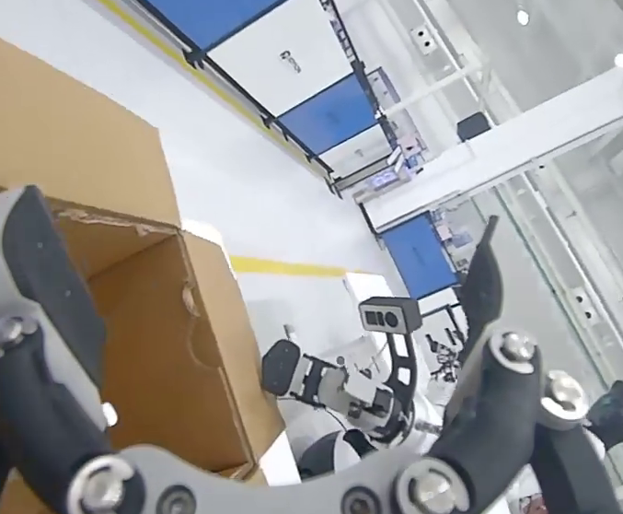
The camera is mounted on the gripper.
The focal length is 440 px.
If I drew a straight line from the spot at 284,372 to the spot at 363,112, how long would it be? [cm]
About 474.4 centimetres.

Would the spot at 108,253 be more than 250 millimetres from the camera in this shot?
Yes.

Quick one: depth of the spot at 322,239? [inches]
About 176.9 inches.

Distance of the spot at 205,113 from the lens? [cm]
About 303.5 centimetres.

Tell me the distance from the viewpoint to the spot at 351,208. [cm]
About 650.1 centimetres.

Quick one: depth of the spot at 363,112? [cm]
About 487.2 centimetres.

